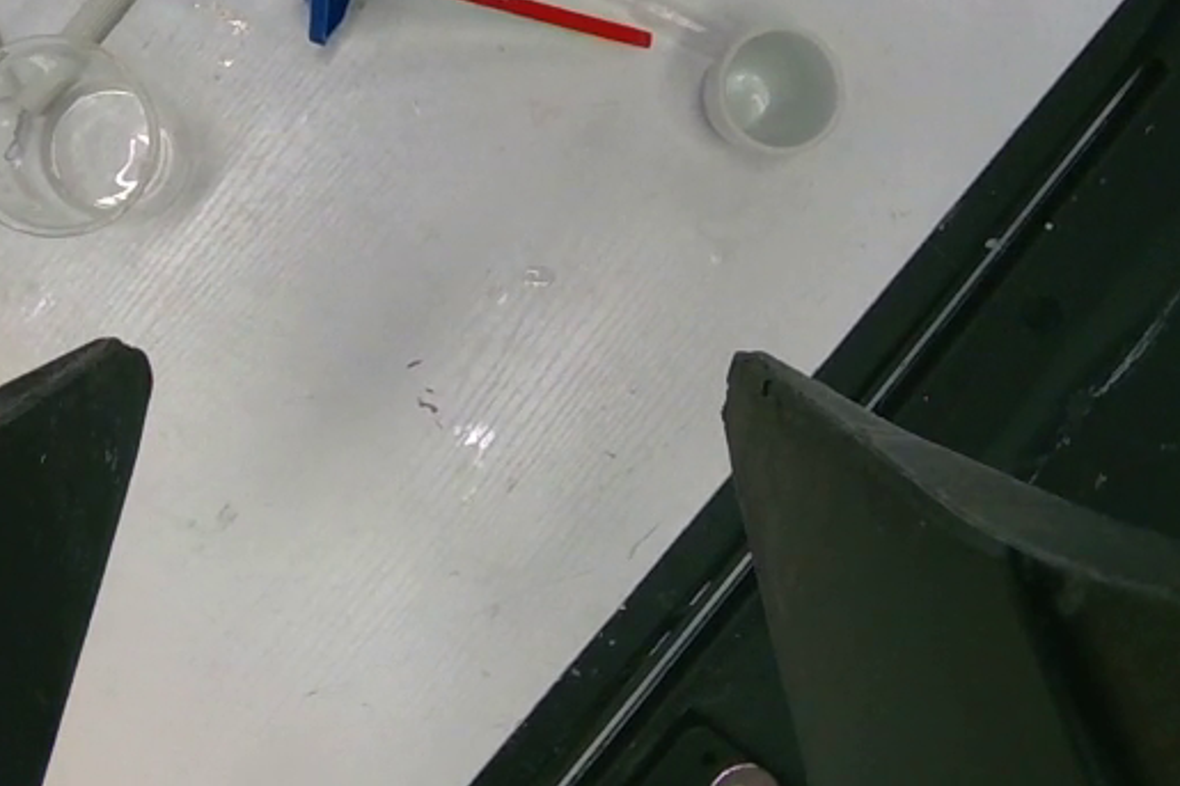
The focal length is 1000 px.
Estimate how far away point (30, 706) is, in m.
0.113
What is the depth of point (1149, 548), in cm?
7.6
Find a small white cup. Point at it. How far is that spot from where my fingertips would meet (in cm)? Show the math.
Where the fingertips would meet: pixel (429, 368), depth: about 14.9 cm
Small white cup: pixel (771, 92), depth: about 37.2 cm
Ahead = object depth - fingertip depth = 37.2 - 14.9 = 22.3 cm
Right of the fingertips: about 12.0 cm
Down from the fingertips: about -7.8 cm
Distance = sqrt(ahead^2 + right^2 + down^2) = sqrt(22.3^2 + 12.0^2 + (-7.8)^2) = 26.5 cm
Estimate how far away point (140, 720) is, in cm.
36.2
